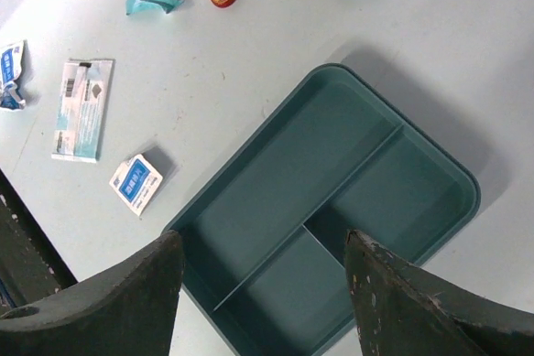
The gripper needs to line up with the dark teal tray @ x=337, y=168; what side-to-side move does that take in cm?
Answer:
5.9 cm to the right
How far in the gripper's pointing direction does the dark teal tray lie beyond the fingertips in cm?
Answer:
13.4 cm
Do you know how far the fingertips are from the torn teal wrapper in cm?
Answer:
32.0 cm
